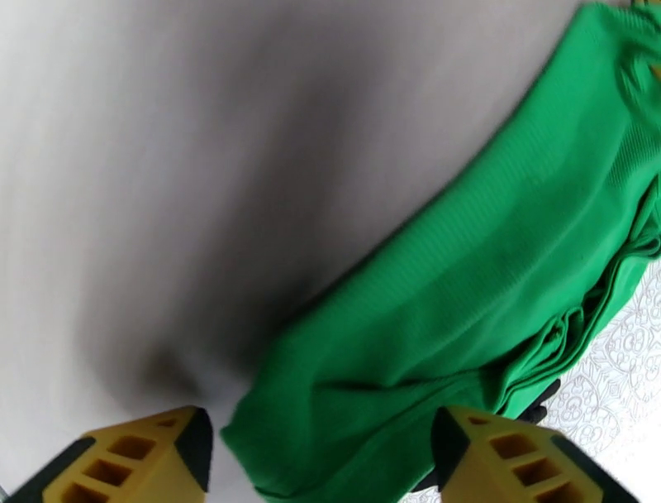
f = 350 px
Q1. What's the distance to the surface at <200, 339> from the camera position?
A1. 0.077 m

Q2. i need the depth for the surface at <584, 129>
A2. 0.079 m

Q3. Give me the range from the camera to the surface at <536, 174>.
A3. 0.082 m

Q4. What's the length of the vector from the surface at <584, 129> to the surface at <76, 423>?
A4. 0.189 m

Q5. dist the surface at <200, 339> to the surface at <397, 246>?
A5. 0.051 m

